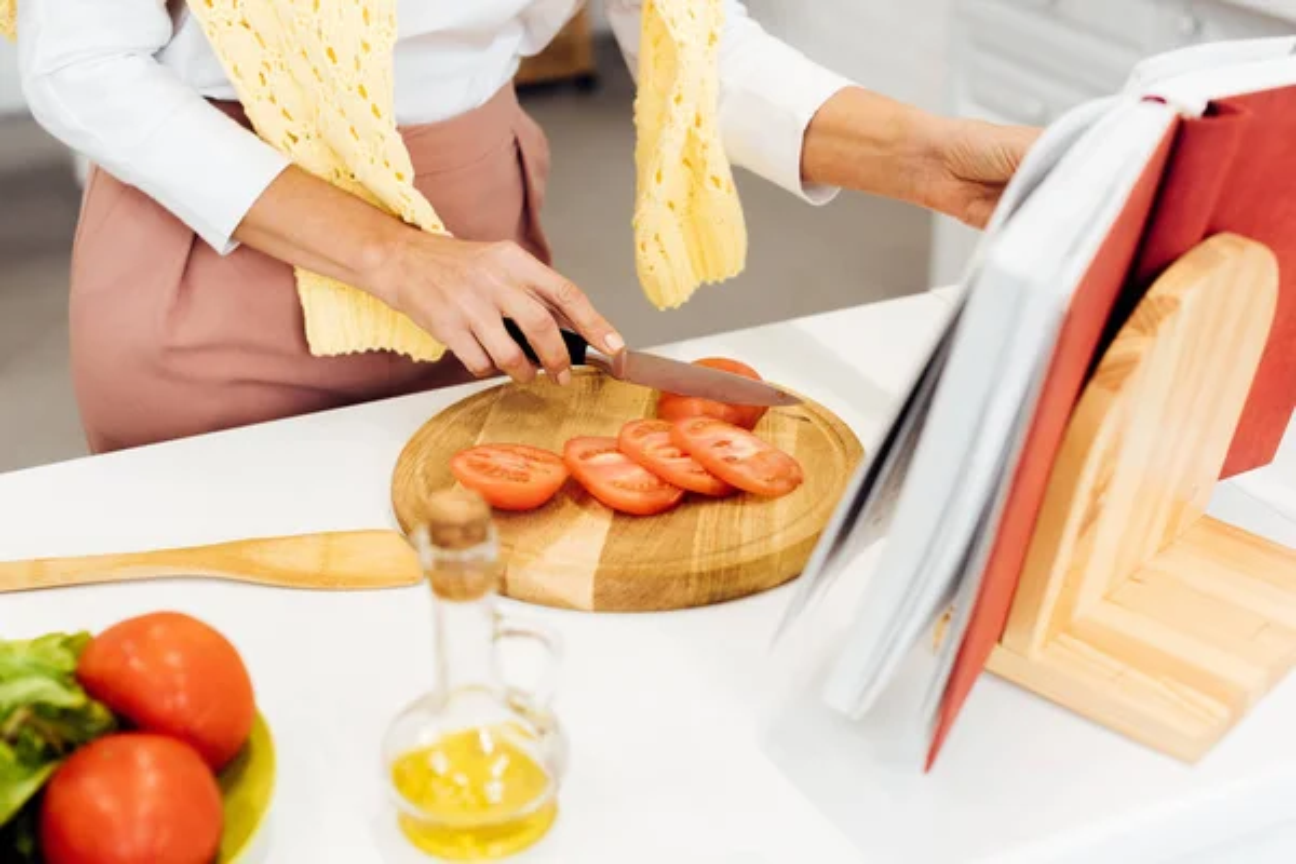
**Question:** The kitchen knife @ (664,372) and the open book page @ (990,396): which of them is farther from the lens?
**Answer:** the kitchen knife

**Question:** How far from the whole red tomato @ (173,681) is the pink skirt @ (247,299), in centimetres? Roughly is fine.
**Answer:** about 48 cm

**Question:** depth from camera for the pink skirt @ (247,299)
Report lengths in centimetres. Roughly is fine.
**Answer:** about 140 cm

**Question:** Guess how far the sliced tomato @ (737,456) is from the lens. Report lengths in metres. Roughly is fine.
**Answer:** about 1.23 m

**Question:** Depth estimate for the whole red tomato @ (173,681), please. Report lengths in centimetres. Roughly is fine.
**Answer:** about 97 cm

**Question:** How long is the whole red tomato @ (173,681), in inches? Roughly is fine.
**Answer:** about 3 in

